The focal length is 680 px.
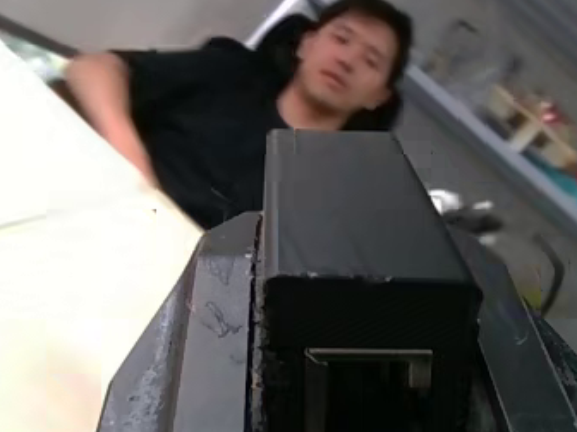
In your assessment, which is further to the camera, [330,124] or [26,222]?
[330,124]

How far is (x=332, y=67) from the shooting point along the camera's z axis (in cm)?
111.2

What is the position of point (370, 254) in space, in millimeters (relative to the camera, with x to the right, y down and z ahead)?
(8, 4, 64)

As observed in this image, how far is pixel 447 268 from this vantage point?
6.3 centimetres

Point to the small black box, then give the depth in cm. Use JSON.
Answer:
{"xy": [366, 285], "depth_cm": 6.0}

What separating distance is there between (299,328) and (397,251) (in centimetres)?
1.2

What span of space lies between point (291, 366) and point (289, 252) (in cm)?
1.0

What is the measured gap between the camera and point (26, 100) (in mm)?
685

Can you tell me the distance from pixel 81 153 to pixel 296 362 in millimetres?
644

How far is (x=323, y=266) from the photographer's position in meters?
0.062

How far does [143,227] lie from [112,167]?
0.361ft

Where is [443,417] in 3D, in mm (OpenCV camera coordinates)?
(15, 19, 65)

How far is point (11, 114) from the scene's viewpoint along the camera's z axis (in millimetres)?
613

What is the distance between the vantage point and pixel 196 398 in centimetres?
6.2

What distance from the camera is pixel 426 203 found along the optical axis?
7.4 cm

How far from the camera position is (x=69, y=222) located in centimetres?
51.9
